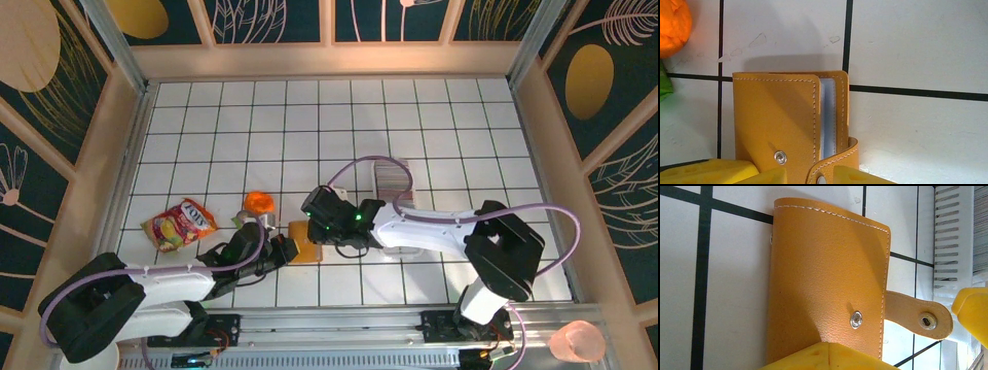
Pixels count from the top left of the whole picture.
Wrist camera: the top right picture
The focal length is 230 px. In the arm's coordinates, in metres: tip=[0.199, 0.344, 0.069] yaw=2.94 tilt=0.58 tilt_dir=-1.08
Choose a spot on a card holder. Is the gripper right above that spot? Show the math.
Card holder: pixel (773, 122)
Going straight down, the gripper lands at: (833, 156)
Error right in the picture: about -0.037 m
Error up in the picture: about 0.017 m
Picture right, in the arm's axes = (cos(yaw), sin(yaw)) = (cos(2.94), sin(2.94)) = (-0.980, 0.200)
Picture up, in the arm's axes = (-sin(yaw), cos(yaw)) = (-0.200, -0.980)
Move = error right * picture right + error up * picture up = -0.037 * (-0.980, 0.200) + 0.017 * (-0.200, -0.980) = (0.033, -0.024) m
New position = tip + move = (0.199, 0.344) + (0.033, -0.024) = (0.232, 0.320) m
Distance to move = sqrt(0.033^2 + (-0.024)^2) = 0.041 m
Lined up (within 0.02 m)? 0.041 >= 0.02, so no
